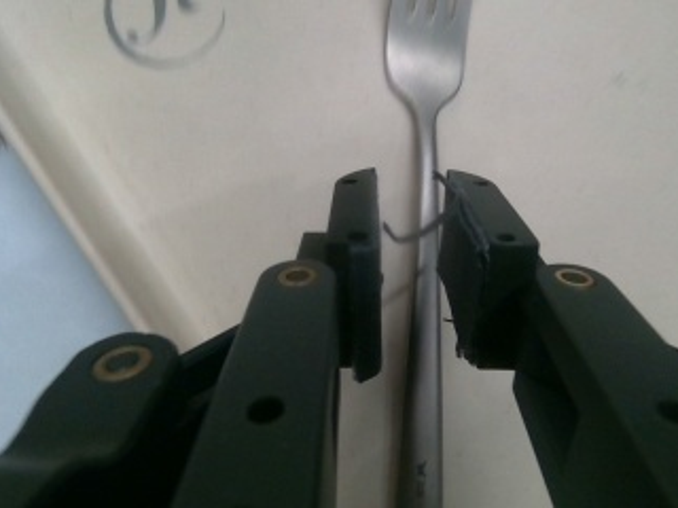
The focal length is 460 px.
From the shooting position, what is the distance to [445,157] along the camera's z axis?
0.418 ft

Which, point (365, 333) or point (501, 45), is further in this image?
point (501, 45)

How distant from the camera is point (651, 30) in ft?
0.466

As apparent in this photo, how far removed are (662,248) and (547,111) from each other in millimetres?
56

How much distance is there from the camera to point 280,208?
0.394 feet

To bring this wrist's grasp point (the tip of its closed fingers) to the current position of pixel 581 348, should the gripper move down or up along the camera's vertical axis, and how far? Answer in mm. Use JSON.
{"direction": "down", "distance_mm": 17}

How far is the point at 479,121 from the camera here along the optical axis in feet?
0.426

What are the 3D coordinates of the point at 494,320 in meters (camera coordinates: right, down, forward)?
(0.029, 0.012, 0.083)

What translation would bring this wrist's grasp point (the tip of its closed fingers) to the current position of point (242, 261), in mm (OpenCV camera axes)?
(-38, 6, 10)

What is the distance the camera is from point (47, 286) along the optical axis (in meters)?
0.114

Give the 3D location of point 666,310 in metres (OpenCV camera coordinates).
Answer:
(0.100, 0.017, 0.131)

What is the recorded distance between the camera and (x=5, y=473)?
46 mm

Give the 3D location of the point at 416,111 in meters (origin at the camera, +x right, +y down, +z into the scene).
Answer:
(0.022, -0.040, 0.128)

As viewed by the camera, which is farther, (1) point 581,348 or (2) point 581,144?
(2) point 581,144

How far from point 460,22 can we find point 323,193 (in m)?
0.067

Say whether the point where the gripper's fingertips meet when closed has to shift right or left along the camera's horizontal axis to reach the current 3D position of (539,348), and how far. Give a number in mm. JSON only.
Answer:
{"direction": "right", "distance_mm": 19}

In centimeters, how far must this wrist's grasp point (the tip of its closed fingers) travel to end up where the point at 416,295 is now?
2.2

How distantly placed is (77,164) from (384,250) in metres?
0.077

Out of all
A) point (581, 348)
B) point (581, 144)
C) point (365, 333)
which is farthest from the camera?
point (581, 144)

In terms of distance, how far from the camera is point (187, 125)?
0.120 m

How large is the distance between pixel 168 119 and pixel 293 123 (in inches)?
1.22

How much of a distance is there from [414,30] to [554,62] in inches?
1.77

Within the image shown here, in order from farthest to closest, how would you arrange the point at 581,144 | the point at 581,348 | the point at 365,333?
1. the point at 581,144
2. the point at 365,333
3. the point at 581,348

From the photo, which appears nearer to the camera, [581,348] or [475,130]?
[581,348]

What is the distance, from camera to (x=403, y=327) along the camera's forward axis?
0.396 ft

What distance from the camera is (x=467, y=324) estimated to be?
0.089m

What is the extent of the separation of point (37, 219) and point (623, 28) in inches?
7.01
